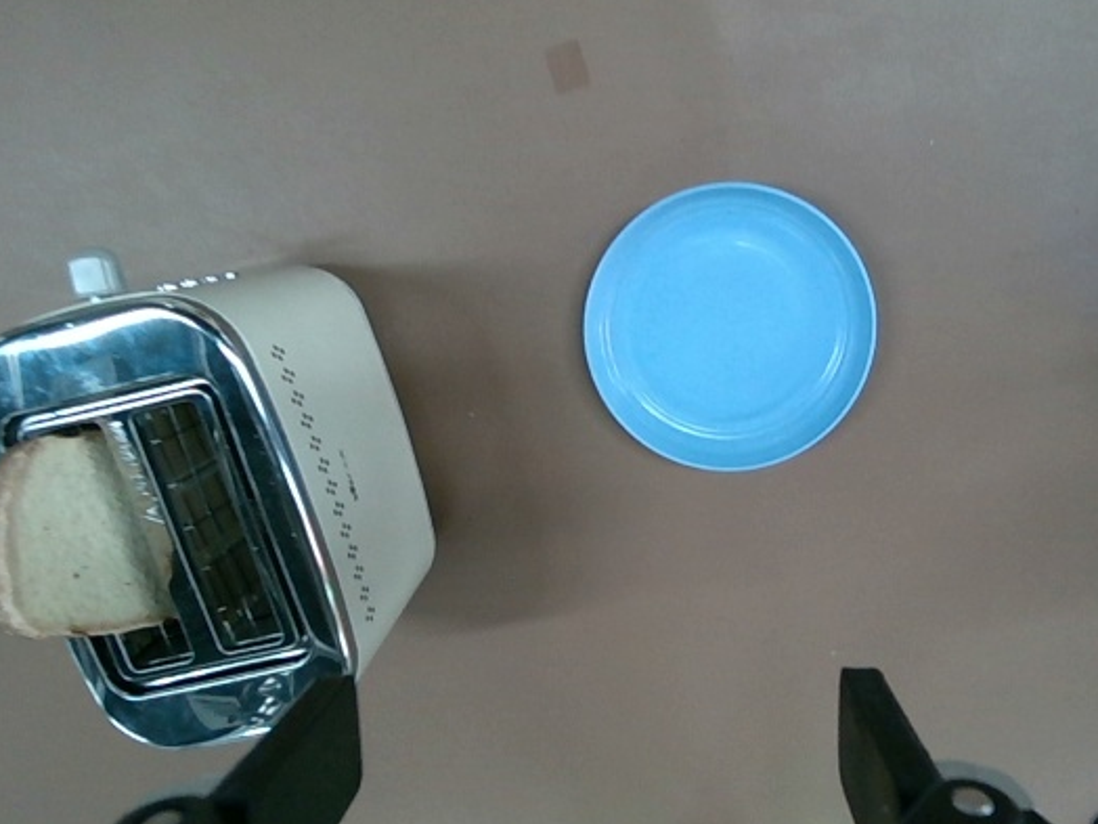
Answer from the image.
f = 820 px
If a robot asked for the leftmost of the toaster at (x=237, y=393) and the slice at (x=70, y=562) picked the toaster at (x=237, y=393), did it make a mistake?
yes
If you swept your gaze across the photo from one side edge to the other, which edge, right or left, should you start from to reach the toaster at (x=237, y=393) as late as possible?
right
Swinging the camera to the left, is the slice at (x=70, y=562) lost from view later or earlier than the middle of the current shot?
later
